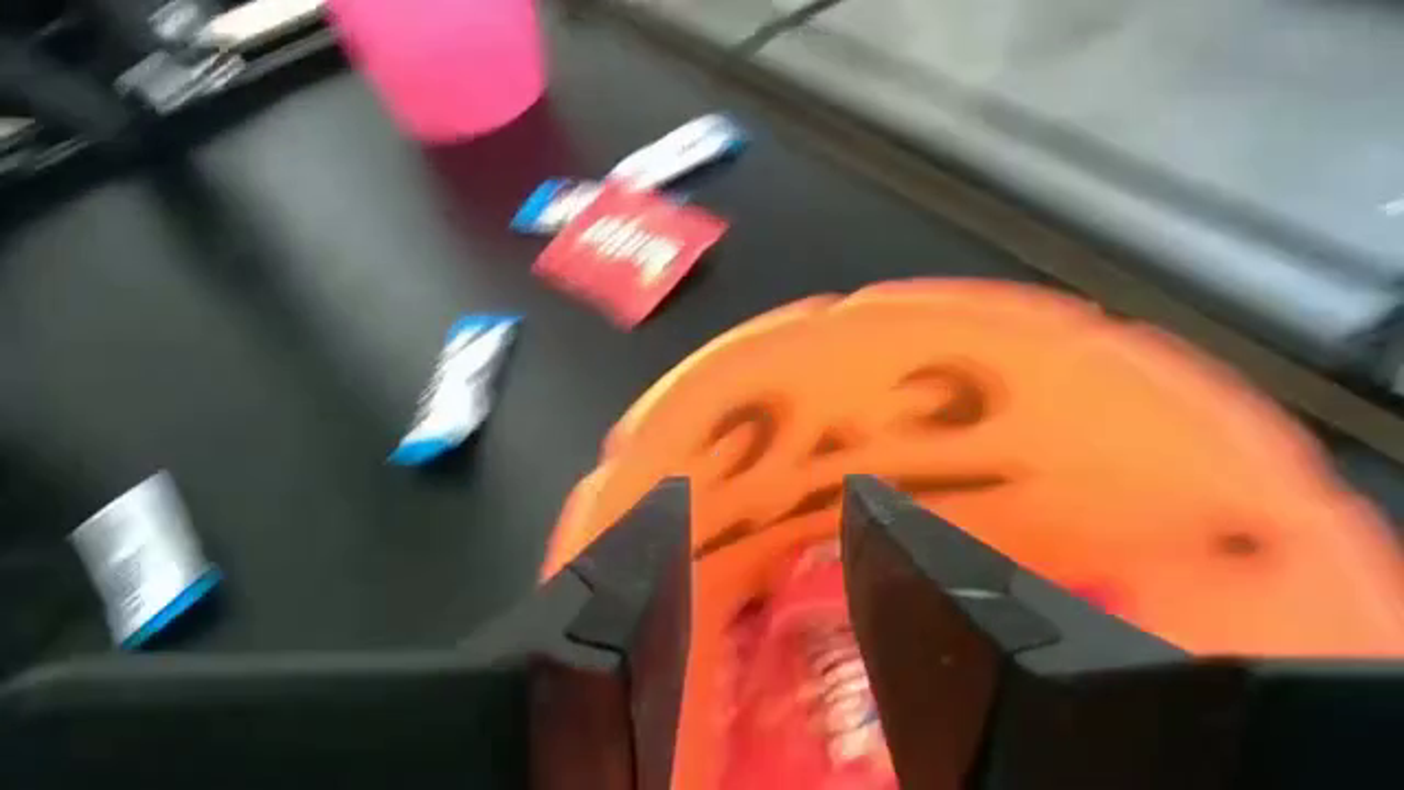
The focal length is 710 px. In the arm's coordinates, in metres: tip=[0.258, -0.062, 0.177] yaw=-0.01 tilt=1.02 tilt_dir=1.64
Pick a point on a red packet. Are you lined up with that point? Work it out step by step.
Red packet: at (626, 251)
Where the gripper would land if lowered straight down: (797, 740)
Error right in the image: about -0.076 m
Error up in the image: about 0.259 m
Image right, in the arm's axes = (cos(yaw), sin(yaw)) = (cos(-0.01), sin(-0.01)) = (1.000, -0.010)
Image up, in the arm's axes = (-sin(yaw), cos(yaw)) = (0.010, 1.000)
Move = error right * image right + error up * image up = -0.076 * (1.000, -0.010) + 0.259 * (0.010, 1.000) = (-0.073, 0.260) m
Goal = tip + move = (0.258, -0.062) + (-0.073, 0.260) = (0.185, 0.198) m
Length of the move = sqrt((-0.073)^2 + 0.260^2) = 0.270 m
Lined up (within 0.02 m)? 0.270 >= 0.02, so no
